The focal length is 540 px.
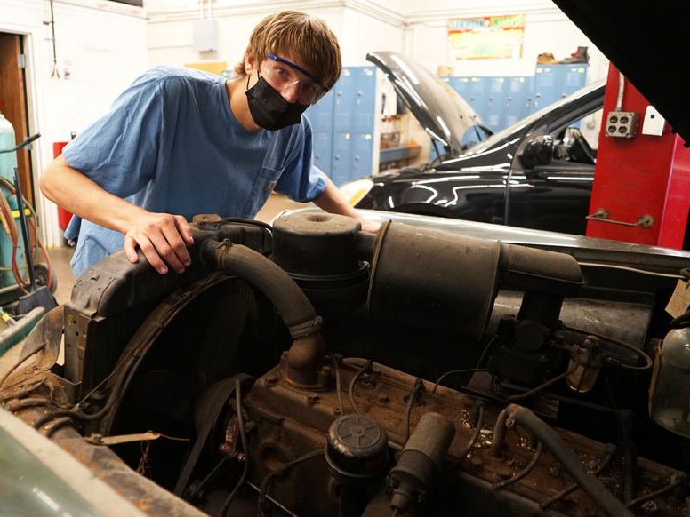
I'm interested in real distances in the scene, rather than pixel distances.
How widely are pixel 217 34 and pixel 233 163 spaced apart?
27.4ft

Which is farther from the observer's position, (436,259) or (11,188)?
(11,188)

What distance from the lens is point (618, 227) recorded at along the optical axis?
2.86 metres

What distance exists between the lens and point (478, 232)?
5.92 ft

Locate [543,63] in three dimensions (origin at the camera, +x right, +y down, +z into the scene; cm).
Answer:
(309, -303, 833)

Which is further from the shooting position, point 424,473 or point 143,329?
point 143,329

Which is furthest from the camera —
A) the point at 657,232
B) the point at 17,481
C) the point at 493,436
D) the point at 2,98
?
the point at 2,98

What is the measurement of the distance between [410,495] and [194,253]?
28.3 inches

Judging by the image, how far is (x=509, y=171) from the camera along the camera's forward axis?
3449 mm

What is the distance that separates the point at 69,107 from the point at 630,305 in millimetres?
5361

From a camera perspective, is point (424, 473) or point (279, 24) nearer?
point (424, 473)

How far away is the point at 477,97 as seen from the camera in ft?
27.5

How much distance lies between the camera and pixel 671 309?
1017 millimetres

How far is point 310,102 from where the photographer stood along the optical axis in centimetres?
155

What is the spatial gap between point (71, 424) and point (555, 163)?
329 cm

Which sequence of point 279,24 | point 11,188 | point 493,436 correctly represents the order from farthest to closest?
point 11,188 → point 279,24 → point 493,436

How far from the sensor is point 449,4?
9.82 meters

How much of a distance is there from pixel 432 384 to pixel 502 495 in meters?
0.37

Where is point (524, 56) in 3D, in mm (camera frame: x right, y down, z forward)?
(3169, -3579, 9479)

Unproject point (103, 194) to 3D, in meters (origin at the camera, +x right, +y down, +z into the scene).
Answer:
(-0.58, -0.16, 1.30)

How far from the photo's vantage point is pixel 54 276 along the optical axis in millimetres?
3949

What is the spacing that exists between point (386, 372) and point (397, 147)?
828 cm

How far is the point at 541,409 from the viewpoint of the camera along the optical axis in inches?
46.1
